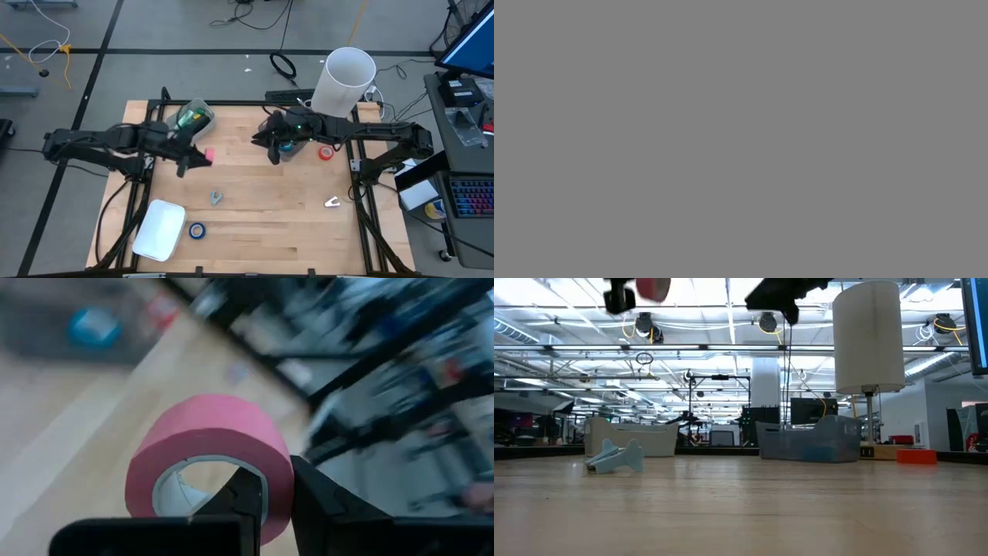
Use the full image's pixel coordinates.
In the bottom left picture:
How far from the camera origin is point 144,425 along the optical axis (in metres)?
0.393

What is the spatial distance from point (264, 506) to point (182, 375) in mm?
450

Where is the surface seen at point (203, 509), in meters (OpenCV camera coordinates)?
(-0.011, 0.023, 0.063)

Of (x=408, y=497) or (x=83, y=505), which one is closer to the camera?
(x=83, y=505)

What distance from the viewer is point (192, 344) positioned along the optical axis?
56.9 cm

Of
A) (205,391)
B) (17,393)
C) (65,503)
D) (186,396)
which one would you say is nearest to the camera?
(65,503)

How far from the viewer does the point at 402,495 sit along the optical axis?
306.7cm

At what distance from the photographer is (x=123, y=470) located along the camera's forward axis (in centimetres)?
33.8

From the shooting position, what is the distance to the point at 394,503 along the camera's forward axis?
283.4cm

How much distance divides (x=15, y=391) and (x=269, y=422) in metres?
0.359

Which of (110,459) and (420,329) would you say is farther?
(420,329)

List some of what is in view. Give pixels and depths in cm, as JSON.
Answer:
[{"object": "pink tape roll", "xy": [210, 452], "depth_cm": 8.0}]

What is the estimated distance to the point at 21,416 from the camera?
29.4 centimetres

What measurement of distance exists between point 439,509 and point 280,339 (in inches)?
134.74

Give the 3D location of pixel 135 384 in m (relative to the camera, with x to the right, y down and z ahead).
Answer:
(-0.191, -0.058, 0.418)

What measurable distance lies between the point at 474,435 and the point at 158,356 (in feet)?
12.855

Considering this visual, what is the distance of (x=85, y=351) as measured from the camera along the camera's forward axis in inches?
14.27

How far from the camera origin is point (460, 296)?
0.523m
